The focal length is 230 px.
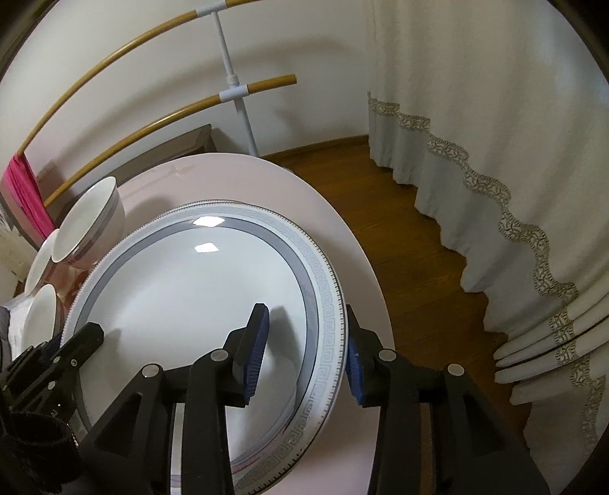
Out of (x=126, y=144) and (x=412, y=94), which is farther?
(x=126, y=144)

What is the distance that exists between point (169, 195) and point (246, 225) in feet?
0.57

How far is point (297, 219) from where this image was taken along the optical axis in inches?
7.60

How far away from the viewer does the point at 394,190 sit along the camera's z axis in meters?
1.11

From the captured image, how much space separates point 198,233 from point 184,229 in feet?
0.05

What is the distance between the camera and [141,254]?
164mm

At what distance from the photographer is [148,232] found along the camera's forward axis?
0.17 meters

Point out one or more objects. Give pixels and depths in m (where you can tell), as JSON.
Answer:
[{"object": "pale pink table", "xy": [266, 182], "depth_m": 0.231}, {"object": "wooden floor", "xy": [400, 213], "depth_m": 1.023}, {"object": "white curtain", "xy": [495, 133]}]

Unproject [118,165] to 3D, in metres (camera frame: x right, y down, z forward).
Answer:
(-1.188, -0.560, 1.119)

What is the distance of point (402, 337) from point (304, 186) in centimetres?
69.5

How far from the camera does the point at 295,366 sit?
10.5 centimetres

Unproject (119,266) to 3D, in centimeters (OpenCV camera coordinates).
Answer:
(-15.4, 1.3, 15.6)

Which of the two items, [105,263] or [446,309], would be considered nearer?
[105,263]

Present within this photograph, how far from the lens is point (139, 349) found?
0.432 feet

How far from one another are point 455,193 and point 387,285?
43.8cm

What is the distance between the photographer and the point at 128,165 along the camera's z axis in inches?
41.79

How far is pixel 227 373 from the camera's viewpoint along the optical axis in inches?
2.74

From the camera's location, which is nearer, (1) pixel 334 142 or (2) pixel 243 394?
(2) pixel 243 394
